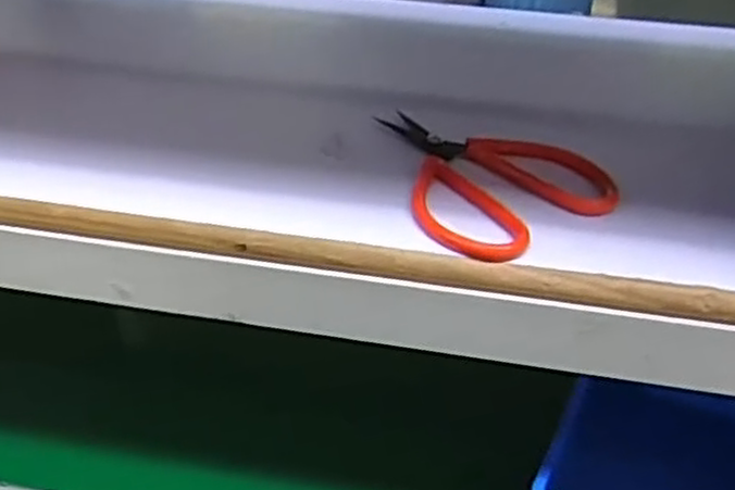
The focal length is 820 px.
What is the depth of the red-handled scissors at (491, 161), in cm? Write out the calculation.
Edge pixels: (376, 121), (609, 174)
Actual size across the view ≈ 11.9 cm
Apparent size = sqrt((609 - 376)^2 + (174 - 121)^2) = 239 px
Depth = focal length * actual size / apparent size = 820 * 11.9 / 239 = 40.8 cm
